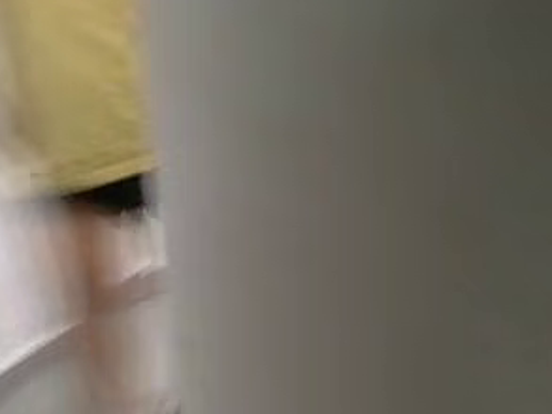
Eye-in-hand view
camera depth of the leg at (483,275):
45 mm
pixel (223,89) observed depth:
48 mm
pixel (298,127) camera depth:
46 mm
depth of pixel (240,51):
46 mm
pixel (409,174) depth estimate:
44 mm
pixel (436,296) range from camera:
46 mm
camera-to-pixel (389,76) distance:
43 mm
